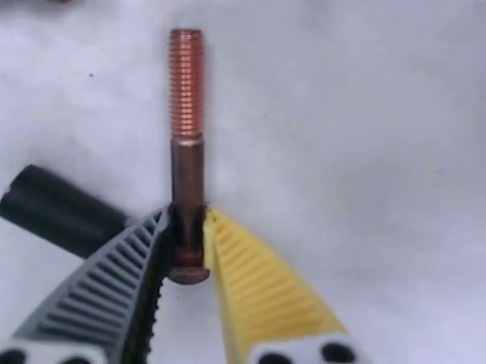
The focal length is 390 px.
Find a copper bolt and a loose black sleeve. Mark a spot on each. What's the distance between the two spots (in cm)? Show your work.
Copper bolt: pixel (187, 121), depth ≈ 11.0 cm
Loose black sleeve: pixel (60, 212), depth ≈ 11.5 cm
Difference in the image plane ≈ 4.6 cm
Depth difference = 11.5 − 11.0 = 0.5 cm
Total distance = √(difference in the image plane² + depth difference²) = √(4.6² + 0.5²) = 4.6 cm
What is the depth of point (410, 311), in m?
0.139
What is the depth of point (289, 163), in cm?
12.1
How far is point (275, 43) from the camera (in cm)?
10.7
